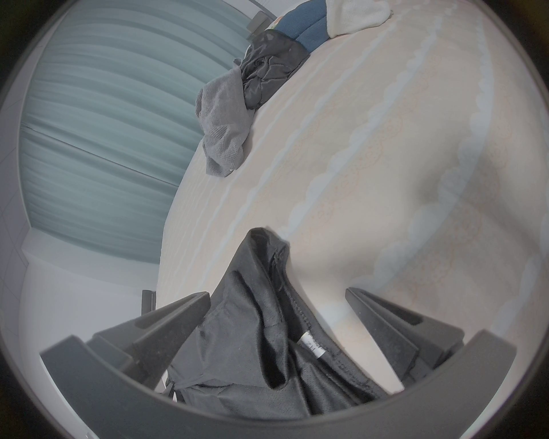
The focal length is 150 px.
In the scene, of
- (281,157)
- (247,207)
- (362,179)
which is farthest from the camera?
(247,207)

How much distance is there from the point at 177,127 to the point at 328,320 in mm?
1545

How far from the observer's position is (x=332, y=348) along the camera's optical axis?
0.07 m

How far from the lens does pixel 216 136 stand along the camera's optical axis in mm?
218

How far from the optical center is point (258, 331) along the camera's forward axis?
0.10 m

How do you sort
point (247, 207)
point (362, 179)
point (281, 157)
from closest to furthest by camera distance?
point (362, 179)
point (281, 157)
point (247, 207)

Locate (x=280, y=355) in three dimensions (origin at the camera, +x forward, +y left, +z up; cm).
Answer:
(8.3, -0.5, -9.7)

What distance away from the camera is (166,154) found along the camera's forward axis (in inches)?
44.26

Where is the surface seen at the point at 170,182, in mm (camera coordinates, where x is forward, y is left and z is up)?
(1316, 1073, 382)

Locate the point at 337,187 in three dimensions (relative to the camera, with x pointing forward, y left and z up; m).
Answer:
(0.106, -0.048, 0.025)

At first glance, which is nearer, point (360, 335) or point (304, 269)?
point (360, 335)

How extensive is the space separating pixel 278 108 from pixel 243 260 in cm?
23.7

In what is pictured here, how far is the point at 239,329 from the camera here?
0.397ft

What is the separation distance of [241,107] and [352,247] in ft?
1.03

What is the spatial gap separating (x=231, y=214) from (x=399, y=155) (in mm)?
205

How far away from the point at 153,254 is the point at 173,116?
1.98 meters

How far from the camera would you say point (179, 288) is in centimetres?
35.0

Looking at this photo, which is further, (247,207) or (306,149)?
(247,207)

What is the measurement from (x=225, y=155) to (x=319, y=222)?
0.634 feet

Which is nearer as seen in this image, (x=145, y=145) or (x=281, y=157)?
(x=281, y=157)

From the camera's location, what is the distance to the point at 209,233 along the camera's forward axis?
0.865 feet

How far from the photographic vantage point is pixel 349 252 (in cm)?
8.8

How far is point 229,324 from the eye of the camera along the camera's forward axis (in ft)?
0.45
